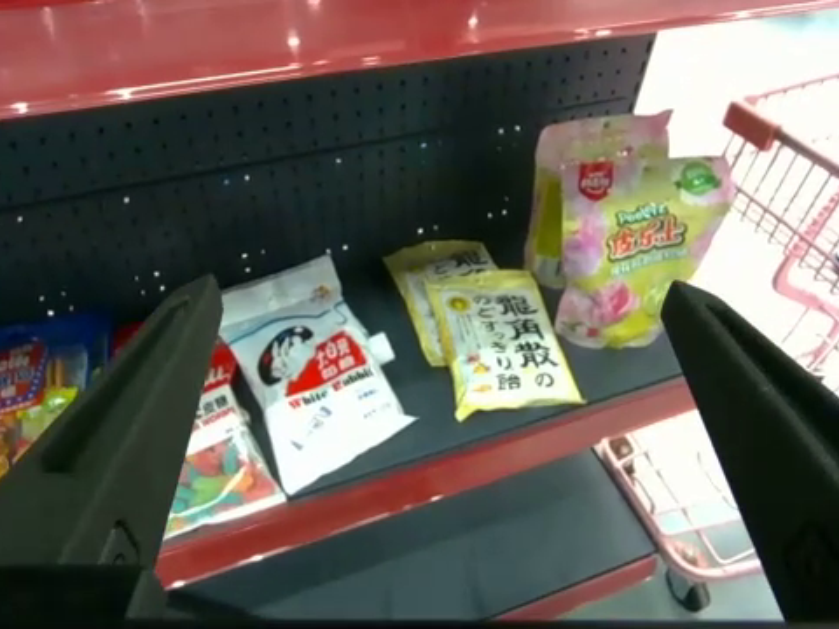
Supposing the image were spun a quarter turn four times, would the plastic-lidded yellow crisp tube lie to the right or left of the cart? Left
If a robot told to pick up whichever of the plastic-lidded yellow crisp tube or the cart is on the right grabbed the wrong one, which did it grab? The plastic-lidded yellow crisp tube
Measuring distance in pixels from the image's bottom edge, which of the plastic-lidded yellow crisp tube or the cart is farther? The cart
Which is nearer to bumping into the top border of the picture: the plastic-lidded yellow crisp tube or the cart? The cart
